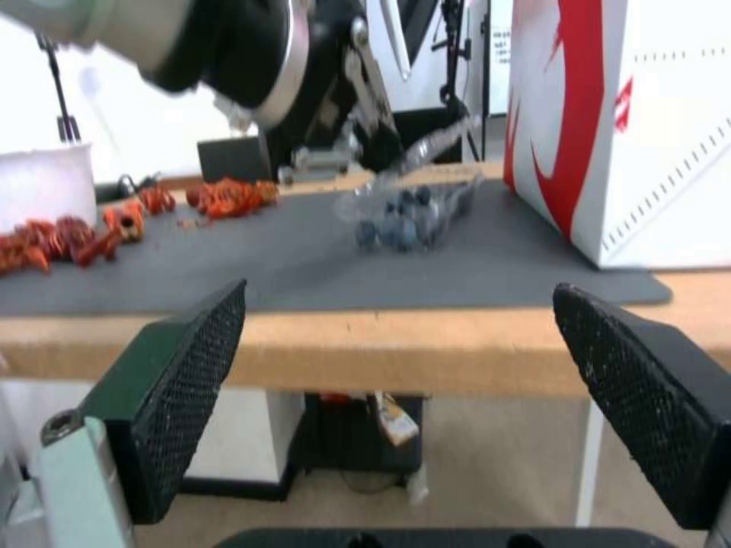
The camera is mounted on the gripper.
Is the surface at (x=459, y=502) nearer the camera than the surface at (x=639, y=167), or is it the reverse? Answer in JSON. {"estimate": "surface at (x=639, y=167)"}
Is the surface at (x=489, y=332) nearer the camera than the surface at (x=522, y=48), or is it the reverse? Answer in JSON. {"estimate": "surface at (x=489, y=332)"}
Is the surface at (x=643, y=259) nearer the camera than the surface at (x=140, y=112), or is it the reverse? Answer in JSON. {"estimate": "surface at (x=643, y=259)"}
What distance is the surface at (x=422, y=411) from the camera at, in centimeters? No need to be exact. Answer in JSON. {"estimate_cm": 140}
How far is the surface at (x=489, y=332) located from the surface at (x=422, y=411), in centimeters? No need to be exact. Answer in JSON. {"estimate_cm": 128}
